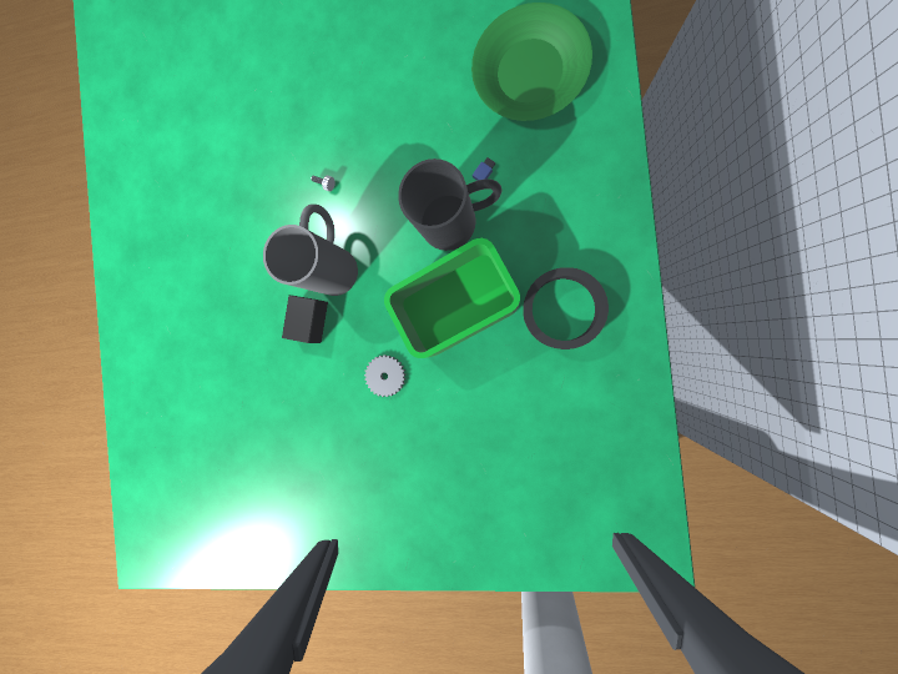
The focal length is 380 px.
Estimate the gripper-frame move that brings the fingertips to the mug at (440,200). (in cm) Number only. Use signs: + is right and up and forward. (-0.8, 15.1, 42.2)
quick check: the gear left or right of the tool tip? left
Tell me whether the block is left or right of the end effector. left
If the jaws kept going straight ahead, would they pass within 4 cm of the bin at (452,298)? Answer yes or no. yes
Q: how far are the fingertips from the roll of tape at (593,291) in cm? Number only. 39.0
